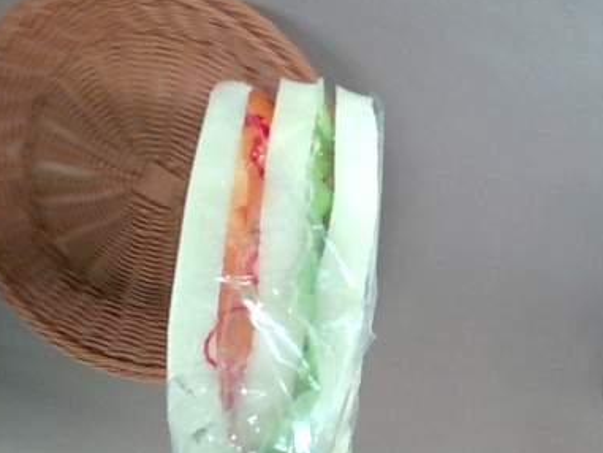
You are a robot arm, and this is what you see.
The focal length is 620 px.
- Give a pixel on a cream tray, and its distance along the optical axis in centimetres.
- not found
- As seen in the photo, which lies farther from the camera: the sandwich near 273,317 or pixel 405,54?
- pixel 405,54
